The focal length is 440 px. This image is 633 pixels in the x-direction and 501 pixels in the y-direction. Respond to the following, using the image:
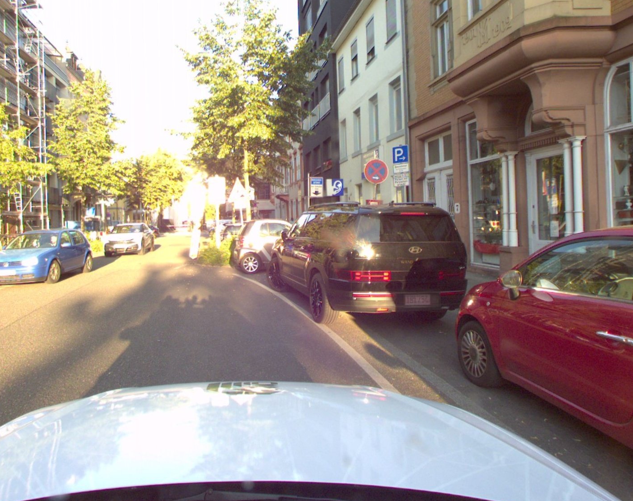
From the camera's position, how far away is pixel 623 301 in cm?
302

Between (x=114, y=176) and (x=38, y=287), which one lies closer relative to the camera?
(x=38, y=287)

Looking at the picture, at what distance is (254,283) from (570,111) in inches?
268

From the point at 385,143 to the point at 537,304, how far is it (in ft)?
47.1

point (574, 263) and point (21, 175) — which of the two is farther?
point (21, 175)

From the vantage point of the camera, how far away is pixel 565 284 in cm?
399

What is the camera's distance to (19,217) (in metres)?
26.2

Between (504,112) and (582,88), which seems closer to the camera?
(582,88)

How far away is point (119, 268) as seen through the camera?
549 inches

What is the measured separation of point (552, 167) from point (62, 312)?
9954 millimetres

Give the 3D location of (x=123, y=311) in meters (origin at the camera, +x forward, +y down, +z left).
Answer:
(6.99, 1.03, 3.30)

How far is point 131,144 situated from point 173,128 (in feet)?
28.7

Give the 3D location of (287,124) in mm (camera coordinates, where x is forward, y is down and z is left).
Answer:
(16737, -4861, 1246)

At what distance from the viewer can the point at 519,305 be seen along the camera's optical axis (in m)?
3.82

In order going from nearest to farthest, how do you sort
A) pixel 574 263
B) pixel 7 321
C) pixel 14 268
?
pixel 574 263 → pixel 7 321 → pixel 14 268

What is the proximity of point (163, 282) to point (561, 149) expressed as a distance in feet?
28.6

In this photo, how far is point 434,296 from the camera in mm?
5886

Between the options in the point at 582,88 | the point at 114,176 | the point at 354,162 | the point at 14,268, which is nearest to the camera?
the point at 582,88

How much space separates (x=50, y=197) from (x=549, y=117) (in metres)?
35.1

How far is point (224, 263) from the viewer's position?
48.1 ft

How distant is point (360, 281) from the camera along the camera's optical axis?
5.83 meters

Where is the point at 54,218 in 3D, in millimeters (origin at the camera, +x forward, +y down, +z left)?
(32297, -2529, 21616)

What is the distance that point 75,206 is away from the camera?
3689cm
